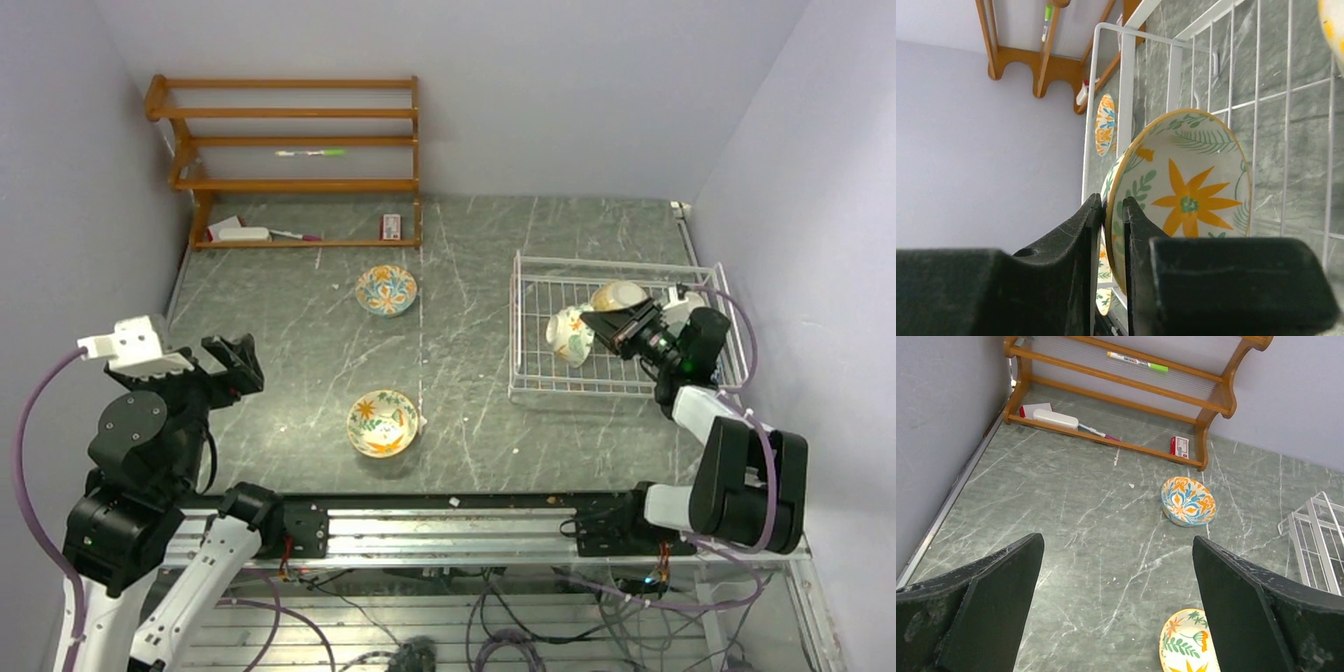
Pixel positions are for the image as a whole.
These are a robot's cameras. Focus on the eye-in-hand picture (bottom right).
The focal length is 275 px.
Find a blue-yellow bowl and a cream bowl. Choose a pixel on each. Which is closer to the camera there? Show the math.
Blue-yellow bowl: pixel (1188, 502), depth ≈ 61.0 cm
Cream bowl: pixel (1186, 652), depth ≈ 43.5 cm
Comparison: 43.5 < 61.0
Closer: cream bowl
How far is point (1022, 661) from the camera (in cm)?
38.5
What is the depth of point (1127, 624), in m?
0.448
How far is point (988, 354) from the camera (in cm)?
55.5
